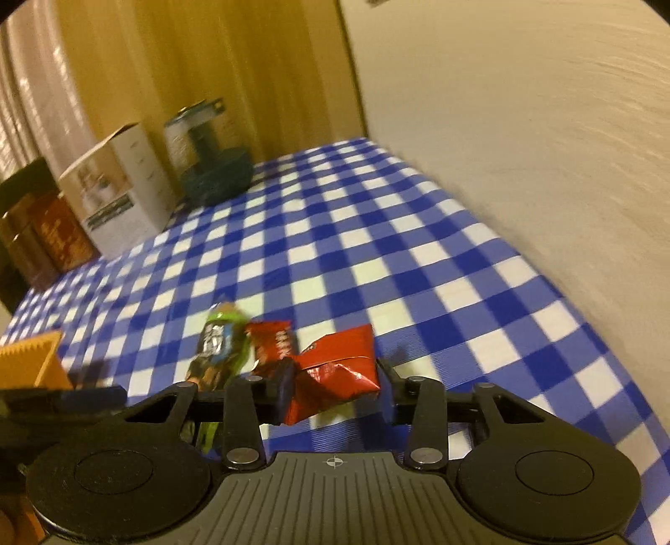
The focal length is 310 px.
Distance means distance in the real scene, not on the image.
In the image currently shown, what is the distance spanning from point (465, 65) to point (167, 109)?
1.600 feet

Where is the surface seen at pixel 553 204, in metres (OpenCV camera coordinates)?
(0.157, -0.061, 0.178)

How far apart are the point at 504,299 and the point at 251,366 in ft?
0.624

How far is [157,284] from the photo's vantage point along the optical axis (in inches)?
13.19

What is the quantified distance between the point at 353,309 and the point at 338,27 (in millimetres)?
509

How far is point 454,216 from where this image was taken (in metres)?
0.289

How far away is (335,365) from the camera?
0.433 ft

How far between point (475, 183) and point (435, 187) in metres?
0.070

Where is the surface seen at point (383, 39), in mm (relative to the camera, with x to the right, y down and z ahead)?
(67, -335, 317)

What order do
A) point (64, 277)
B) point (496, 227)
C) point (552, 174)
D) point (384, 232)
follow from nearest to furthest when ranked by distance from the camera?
point (552, 174) → point (496, 227) → point (384, 232) → point (64, 277)

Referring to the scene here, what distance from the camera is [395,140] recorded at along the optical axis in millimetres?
439

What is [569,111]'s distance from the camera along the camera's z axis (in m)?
0.127

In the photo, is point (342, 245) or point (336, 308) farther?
point (342, 245)

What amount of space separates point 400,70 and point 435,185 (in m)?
0.160

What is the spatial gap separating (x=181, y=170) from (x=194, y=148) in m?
0.048

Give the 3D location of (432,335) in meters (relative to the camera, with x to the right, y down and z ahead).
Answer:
(0.066, 0.030, 0.200)

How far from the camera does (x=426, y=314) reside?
0.215 metres

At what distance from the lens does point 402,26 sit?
0.848 ft

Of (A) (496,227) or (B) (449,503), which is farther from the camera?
(A) (496,227)

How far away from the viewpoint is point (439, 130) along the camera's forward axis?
30.3 centimetres

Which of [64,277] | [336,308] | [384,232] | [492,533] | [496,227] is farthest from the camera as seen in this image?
[64,277]

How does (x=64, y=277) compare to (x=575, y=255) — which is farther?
(x=64, y=277)

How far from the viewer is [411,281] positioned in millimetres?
242
